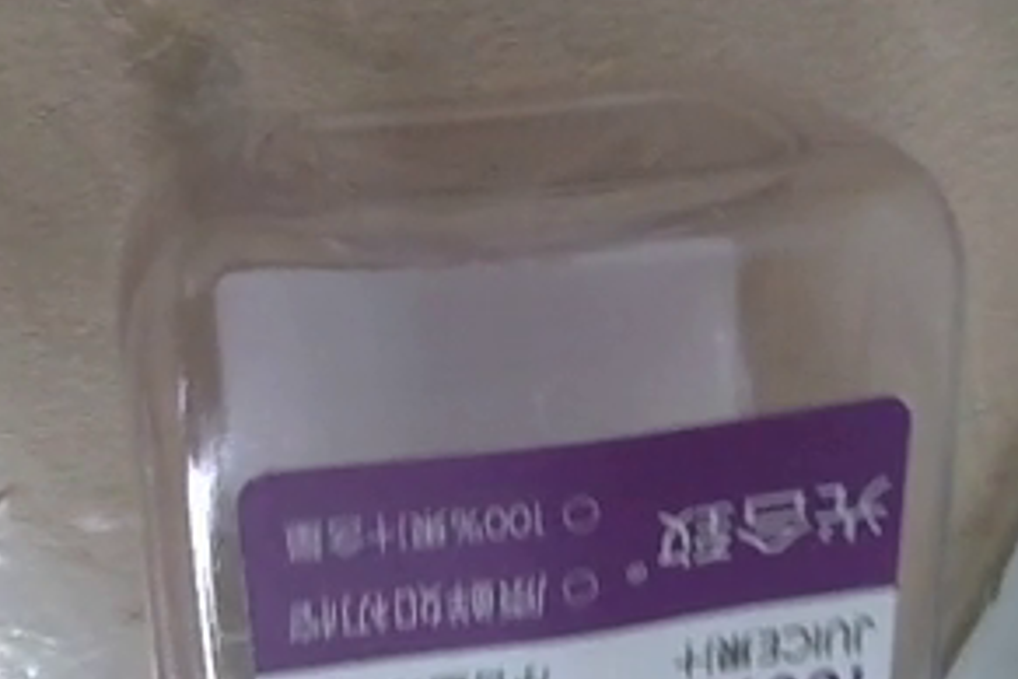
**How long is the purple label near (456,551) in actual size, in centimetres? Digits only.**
5.1

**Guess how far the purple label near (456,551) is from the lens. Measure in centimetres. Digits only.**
10.2

